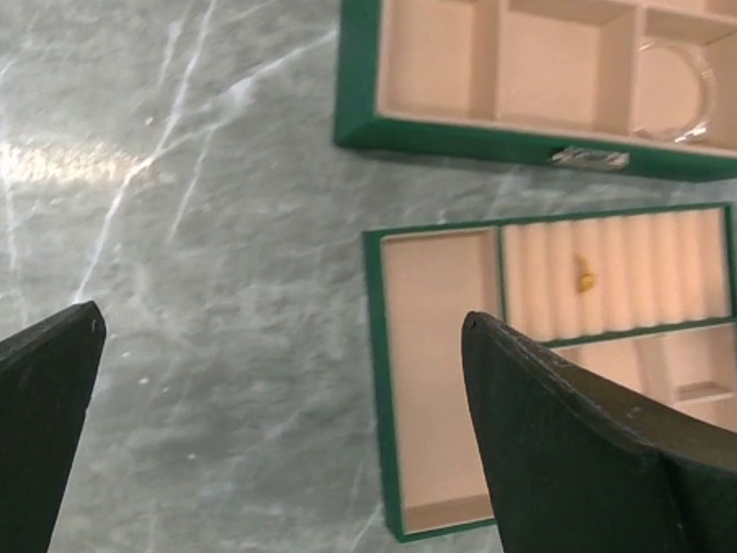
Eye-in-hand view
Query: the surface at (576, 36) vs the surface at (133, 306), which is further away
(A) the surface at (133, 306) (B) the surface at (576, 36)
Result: B
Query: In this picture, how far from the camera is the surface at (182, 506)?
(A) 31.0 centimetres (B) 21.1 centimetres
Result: A
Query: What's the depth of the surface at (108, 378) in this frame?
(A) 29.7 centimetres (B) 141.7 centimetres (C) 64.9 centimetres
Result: A
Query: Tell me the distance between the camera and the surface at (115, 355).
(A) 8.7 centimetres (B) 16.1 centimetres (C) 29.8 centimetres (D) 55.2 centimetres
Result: C
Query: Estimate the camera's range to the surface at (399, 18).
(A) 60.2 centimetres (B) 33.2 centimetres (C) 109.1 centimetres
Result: B
